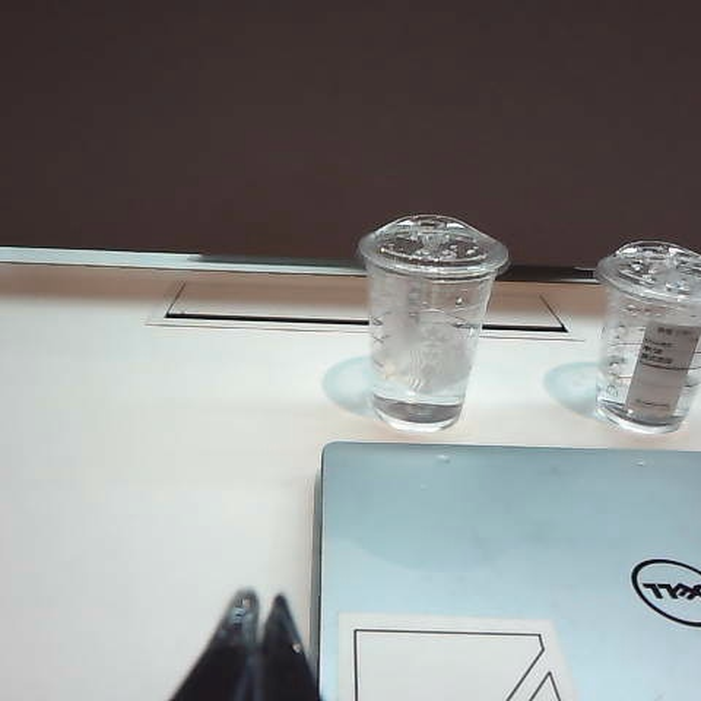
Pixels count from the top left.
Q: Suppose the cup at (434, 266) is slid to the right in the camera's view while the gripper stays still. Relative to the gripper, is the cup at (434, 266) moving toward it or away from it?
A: away from it
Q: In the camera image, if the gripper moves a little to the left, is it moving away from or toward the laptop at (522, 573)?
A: away from
